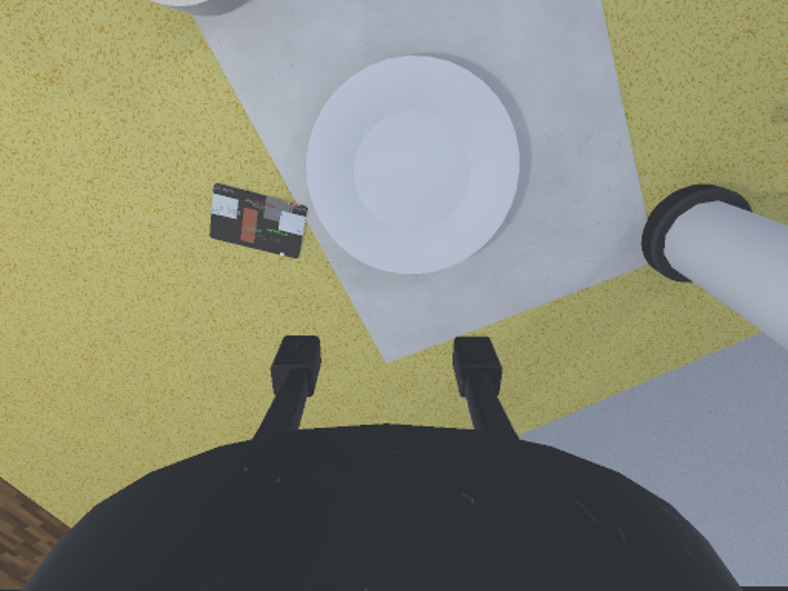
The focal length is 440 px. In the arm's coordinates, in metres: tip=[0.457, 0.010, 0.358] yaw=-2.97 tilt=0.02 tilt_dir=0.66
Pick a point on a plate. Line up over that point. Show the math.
Plate: at (413, 165)
Spot straight below the gripper: (392, 166)
Gap right in the image ≈ 0.019 m
Gap up in the image ≈ 0.002 m
Image right, in the arm's axes = (cos(yaw), sin(yaw)) = (cos(-2.97), sin(-2.97)) = (-0.985, -0.171)
Image up, in the arm's axes = (-sin(yaw), cos(yaw)) = (0.171, -0.985)
Move = gap right × image right + gap up × image up = 0.019 × (-0.985, -0.171) + 0.002 × (0.171, -0.985) = (-0.018, -0.005) m
Goal = tip + move = (0.457, 0.010) + (-0.018, -0.005) = (0.439, 0.005) m
Length of the move = √((-0.018)² + (-0.005)²) = 0.019 m
Already lined up (within 0.02 m)? 0.019 < 0.02, so yes
